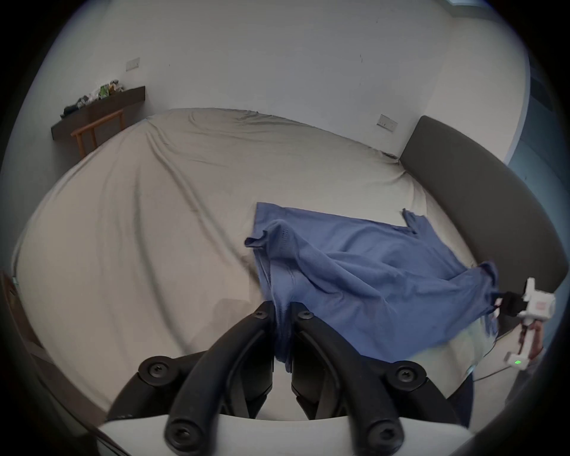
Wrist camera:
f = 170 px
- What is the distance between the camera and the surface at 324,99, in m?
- 0.955 m, roughly.
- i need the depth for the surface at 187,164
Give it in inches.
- About 16.9 in from the camera.
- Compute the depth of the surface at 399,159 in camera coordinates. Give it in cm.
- The camera is 118.5 cm from the surface at 399,159.
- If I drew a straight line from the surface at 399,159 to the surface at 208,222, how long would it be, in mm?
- 1567 mm
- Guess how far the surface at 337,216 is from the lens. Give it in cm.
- Its depth is about 40.5 cm.
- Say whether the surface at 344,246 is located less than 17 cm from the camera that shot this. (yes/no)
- No.
